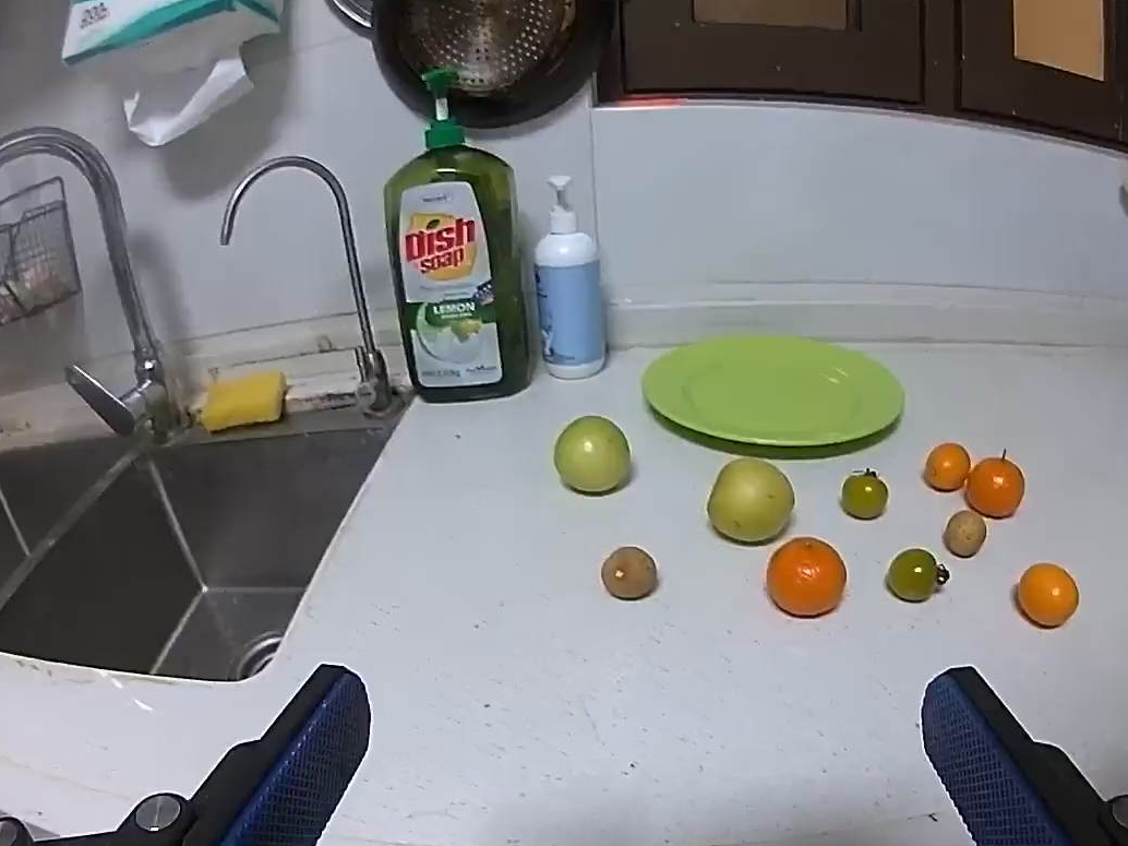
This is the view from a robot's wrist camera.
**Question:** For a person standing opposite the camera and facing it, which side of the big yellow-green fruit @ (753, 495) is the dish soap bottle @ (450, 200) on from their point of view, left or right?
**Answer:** Right.

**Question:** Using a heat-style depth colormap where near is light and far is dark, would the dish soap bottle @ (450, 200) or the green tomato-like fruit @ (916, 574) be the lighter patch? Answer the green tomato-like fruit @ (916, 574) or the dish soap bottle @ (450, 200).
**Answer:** The green tomato-like fruit.

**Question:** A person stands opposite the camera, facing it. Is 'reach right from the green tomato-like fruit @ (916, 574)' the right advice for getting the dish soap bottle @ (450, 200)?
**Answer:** Yes.

